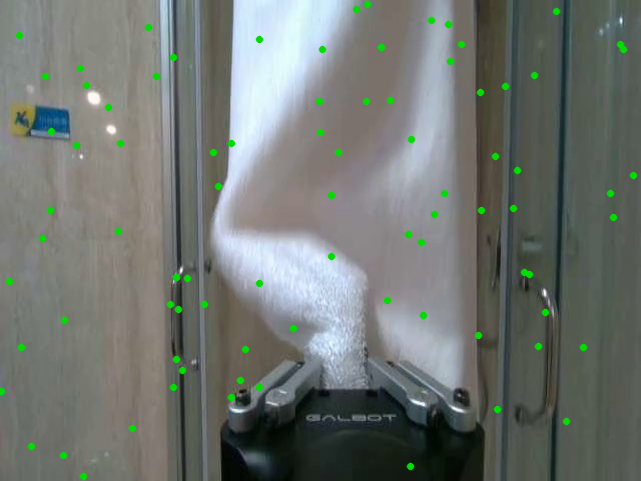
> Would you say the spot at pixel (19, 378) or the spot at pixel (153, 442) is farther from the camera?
spot at pixel (153, 442)
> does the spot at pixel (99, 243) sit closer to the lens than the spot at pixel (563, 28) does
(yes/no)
No.
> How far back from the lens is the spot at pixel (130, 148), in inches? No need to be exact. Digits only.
37
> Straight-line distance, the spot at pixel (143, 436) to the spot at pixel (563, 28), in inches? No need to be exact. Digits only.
47
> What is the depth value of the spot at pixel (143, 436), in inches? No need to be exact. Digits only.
38
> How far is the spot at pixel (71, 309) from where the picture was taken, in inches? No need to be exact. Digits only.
35
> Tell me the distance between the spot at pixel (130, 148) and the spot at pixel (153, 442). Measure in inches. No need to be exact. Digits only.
26
